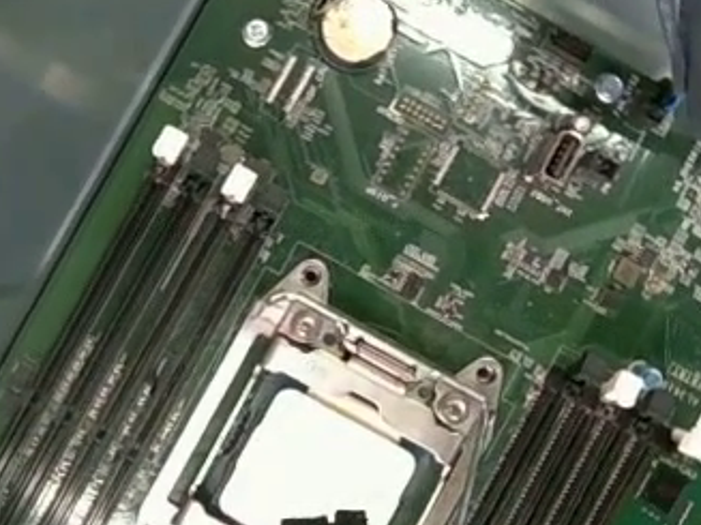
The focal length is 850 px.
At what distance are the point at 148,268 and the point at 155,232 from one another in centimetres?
1.0

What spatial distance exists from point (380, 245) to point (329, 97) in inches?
1.72

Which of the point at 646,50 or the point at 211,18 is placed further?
the point at 646,50

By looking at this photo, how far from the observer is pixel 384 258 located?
239 millimetres

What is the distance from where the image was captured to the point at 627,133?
0.246 meters

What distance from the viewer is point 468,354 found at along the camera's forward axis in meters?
0.242

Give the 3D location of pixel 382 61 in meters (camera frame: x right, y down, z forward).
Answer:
(0.009, -0.057, 0.238)

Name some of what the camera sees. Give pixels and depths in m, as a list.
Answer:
- cpu cover (386, 361): 0.234 m

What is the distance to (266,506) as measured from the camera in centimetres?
22.9

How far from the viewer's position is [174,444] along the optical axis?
232 mm

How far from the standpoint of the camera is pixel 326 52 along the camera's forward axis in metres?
0.234

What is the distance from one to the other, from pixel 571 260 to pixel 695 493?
6.7 centimetres

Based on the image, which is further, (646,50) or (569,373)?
(646,50)

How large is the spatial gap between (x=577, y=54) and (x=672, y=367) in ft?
0.301

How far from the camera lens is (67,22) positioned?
0.145m

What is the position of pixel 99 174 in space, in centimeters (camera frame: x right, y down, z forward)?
(-6.8, -2.4, 22.7)

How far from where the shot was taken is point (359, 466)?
0.758 ft

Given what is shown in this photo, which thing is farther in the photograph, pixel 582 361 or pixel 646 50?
pixel 646 50
